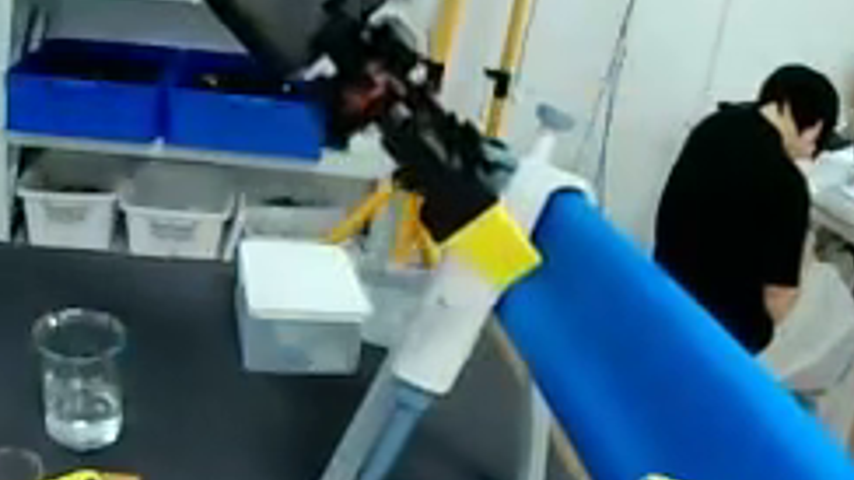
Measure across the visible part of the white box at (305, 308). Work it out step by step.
Real size ~ 10.9 cm
Edge pixels: (239, 308), (369, 308)
Size in pixels = 369 - 239 = 130 px
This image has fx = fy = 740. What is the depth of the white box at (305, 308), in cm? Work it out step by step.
Distance from the camera = focal length * real size / size in pixels = 740 * 10.9 / 130 = 62.0 cm
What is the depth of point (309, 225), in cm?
225.5
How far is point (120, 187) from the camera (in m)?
2.12
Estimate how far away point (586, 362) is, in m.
0.26
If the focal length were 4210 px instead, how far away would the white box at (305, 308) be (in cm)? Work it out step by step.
Distance from the camera = focal length * real size / size in pixels = 4210 * 10.9 / 130 = 353.0 cm
